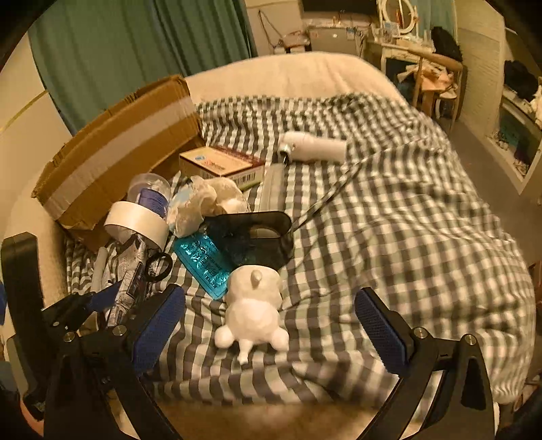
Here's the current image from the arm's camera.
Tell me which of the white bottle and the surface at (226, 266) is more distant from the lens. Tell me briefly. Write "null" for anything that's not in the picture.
The white bottle, it's more distant.
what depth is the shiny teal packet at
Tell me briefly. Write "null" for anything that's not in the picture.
20.8cm, roughly.
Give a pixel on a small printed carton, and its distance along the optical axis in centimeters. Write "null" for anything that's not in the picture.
(220, 162), 24.5cm
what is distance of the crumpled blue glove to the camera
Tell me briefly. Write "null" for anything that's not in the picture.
null
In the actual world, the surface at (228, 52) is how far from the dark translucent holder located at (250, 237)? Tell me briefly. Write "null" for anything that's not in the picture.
Estimated: 241.7cm.
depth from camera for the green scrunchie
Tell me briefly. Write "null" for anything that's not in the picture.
null
